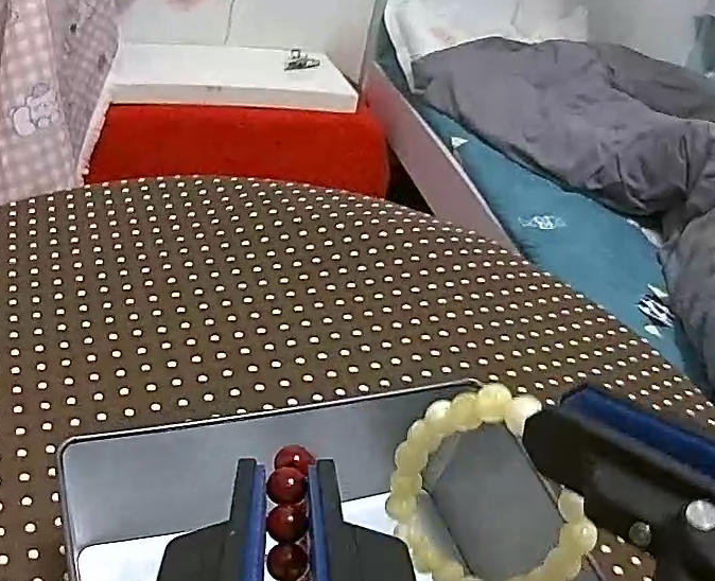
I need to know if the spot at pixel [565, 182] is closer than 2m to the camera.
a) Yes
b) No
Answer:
a) Yes
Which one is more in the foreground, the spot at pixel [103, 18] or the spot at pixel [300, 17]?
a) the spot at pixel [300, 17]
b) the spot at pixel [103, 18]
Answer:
b) the spot at pixel [103, 18]
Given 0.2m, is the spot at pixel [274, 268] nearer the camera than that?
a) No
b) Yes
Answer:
a) No
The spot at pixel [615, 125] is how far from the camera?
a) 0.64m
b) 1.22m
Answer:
b) 1.22m
